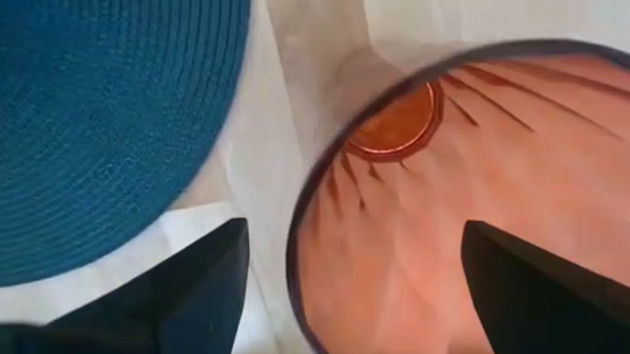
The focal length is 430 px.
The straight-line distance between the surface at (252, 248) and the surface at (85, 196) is 10.4 centimetres.
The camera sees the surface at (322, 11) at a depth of 22.8 centimetres.
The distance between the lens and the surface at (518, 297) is 8.1 centimetres.
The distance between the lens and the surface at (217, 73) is 23.5 centimetres.
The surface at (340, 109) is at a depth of 24.4 centimetres.
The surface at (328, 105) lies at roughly 24.3 centimetres from the camera.
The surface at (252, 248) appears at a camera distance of 26.9 centimetres.
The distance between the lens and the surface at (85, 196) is 25.4 centimetres.
